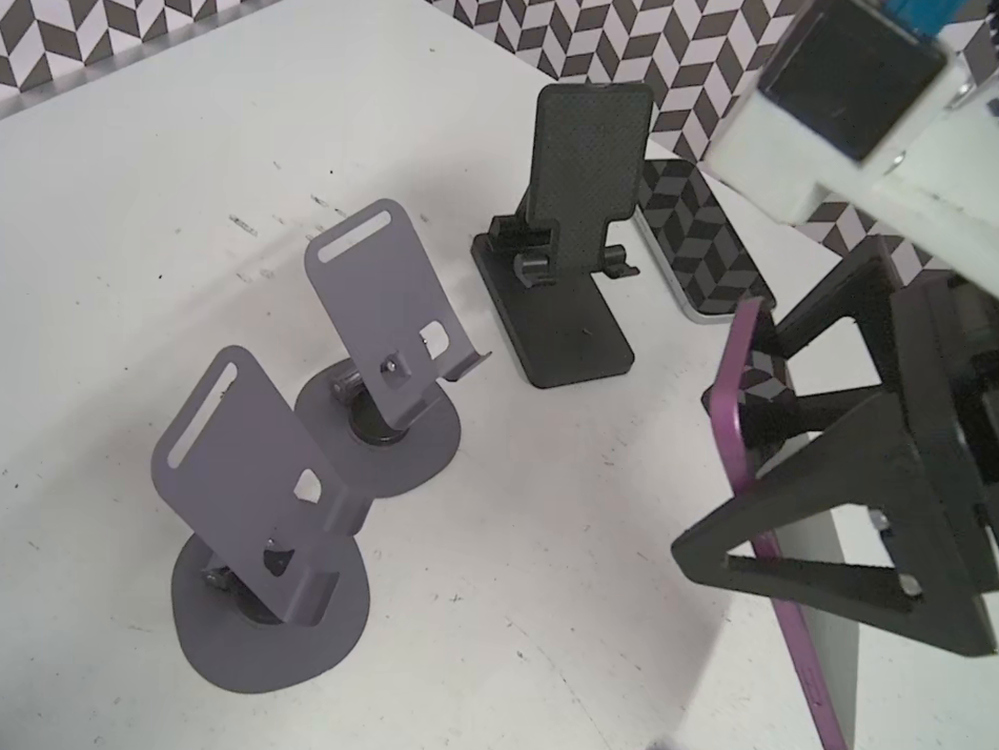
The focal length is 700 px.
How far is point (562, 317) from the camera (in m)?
0.431
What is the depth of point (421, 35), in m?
0.593
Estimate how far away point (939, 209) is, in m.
0.166
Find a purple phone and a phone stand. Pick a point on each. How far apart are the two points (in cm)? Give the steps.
Purple phone: pixel (820, 639), depth ≈ 22.5 cm
Phone stand: pixel (365, 438), depth ≈ 36.4 cm
Offset across the image ≈ 16.8 cm
Depth offset = 36.4 - 22.5 = 13.9 cm
Total distance = √(offset across the image² + depth offset²) = √(16.8² + 13.9²) = 21.8 cm
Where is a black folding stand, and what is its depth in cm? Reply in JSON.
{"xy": [539, 254], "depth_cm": 40.8}
